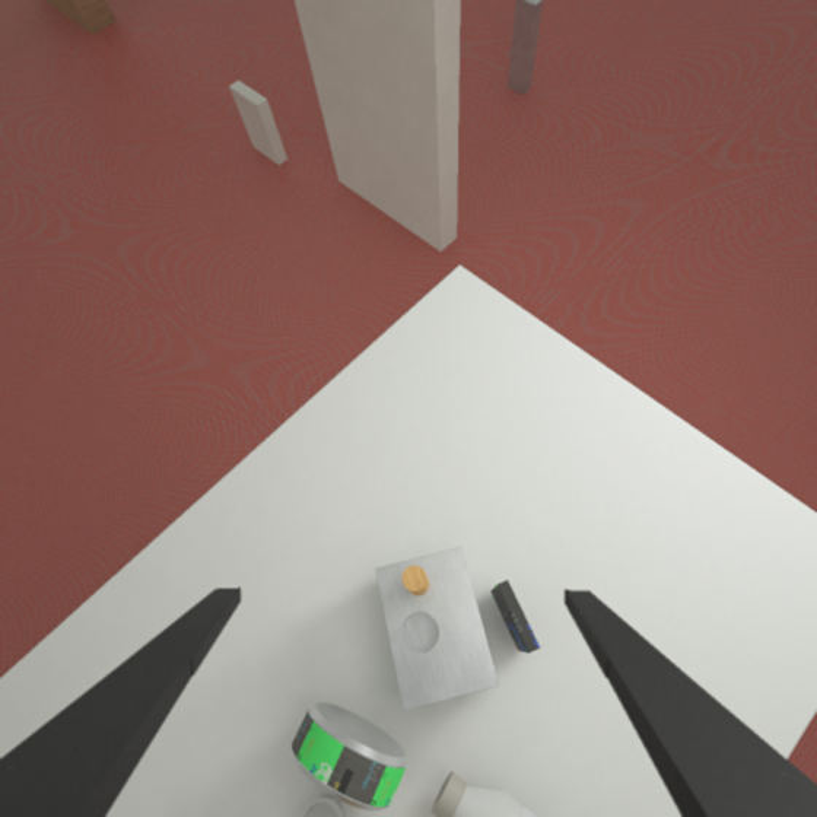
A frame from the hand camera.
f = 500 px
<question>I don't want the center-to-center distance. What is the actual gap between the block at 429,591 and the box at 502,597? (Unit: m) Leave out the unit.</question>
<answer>0.018</answer>
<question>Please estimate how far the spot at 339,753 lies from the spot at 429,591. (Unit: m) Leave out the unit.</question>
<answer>0.126</answer>
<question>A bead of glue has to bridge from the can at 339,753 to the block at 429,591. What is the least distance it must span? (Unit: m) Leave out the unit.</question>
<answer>0.028</answer>
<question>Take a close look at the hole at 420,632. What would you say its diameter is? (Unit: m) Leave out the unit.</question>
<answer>0.030</answer>
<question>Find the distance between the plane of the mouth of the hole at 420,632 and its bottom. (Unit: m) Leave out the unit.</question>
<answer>0.009</answer>
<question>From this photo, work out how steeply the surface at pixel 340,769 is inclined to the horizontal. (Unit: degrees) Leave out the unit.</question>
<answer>3</answer>
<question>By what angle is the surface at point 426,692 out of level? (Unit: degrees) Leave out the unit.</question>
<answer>0</answer>
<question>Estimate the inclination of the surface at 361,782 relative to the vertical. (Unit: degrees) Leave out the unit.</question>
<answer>64</answer>
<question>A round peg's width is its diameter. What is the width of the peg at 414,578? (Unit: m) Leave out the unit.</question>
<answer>0.018</answer>
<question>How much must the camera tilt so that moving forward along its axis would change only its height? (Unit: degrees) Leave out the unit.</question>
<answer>25</answer>
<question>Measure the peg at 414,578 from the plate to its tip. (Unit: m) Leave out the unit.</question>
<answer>0.050</answer>
